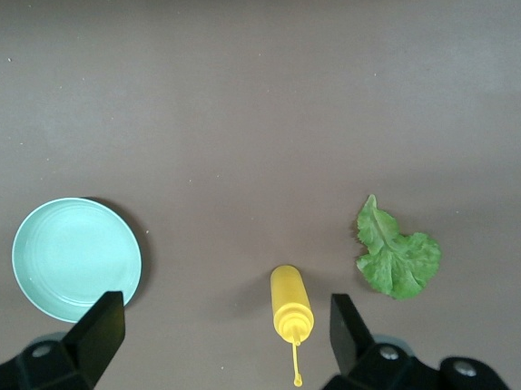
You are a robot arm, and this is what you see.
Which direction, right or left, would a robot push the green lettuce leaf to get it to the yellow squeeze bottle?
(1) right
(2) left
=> 2
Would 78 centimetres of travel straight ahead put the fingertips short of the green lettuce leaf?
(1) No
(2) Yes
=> 1
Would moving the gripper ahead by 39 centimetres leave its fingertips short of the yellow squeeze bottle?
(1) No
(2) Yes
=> 1
